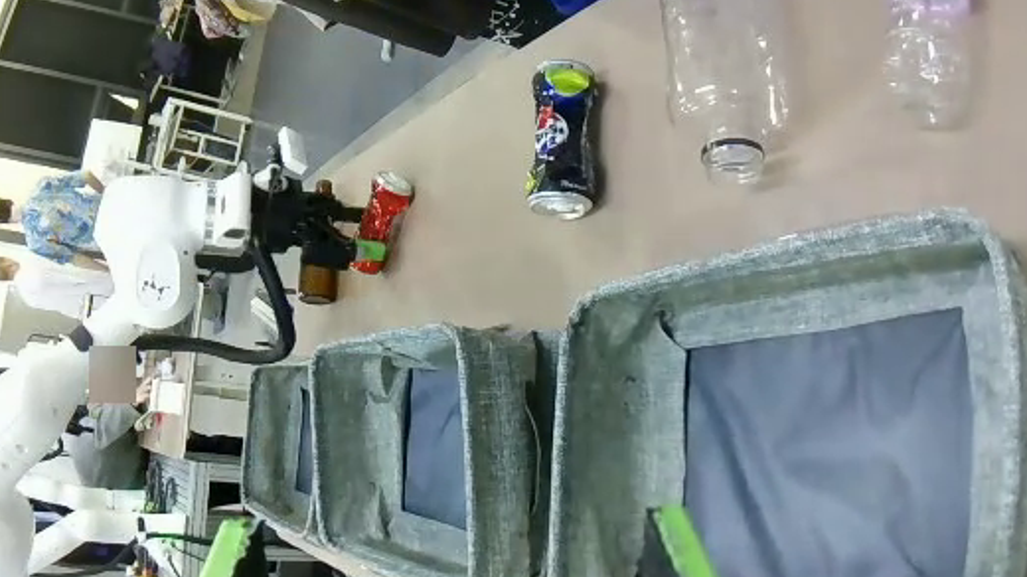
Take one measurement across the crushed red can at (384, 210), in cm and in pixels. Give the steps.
Actual size ~ 12.6 cm
Endpoints: (365, 271), (396, 177)
Size in pixels = sqrt((396 - 365)**2 + (271 - 177)**2) = 99 px
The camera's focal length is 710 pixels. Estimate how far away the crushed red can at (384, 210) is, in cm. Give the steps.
Distance from the camera = focal length * actual size / size in pixels = 710 * 12.6 / 99 = 90.4 cm
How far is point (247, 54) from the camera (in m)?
5.851
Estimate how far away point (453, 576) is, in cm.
59.3
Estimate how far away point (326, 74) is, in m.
4.071
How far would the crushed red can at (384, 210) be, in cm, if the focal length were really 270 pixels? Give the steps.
Distance from the camera = focal length * actual size / size in pixels = 270 * 12.6 / 99 = 34.4 cm
